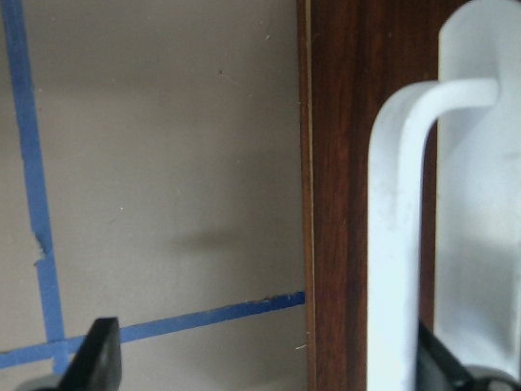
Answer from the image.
In this wrist-cam shot, is the white bar handle at (x=397, y=219) on the left or the right side of the fingers? Tell me briefly.
=> My answer: right.
From this vantage point, how far off is the white bar handle at (x=397, y=219) in millimeters? Tell me briefly.
=> 128 mm from the camera.
